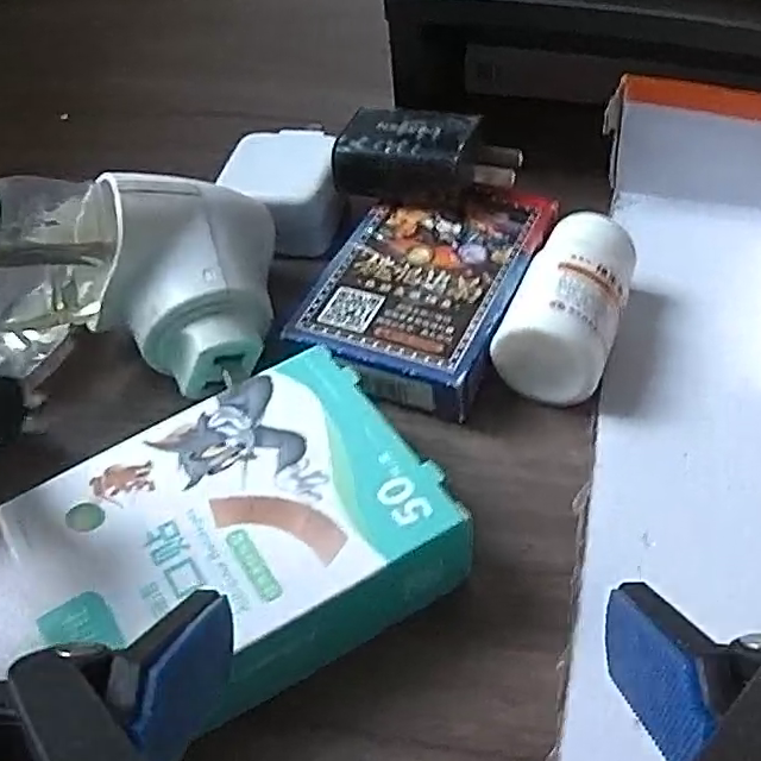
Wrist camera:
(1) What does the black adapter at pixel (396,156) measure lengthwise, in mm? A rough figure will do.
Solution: 64 mm
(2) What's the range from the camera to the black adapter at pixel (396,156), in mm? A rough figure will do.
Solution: 288 mm
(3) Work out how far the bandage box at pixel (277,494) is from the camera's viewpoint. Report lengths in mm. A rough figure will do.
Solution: 211 mm
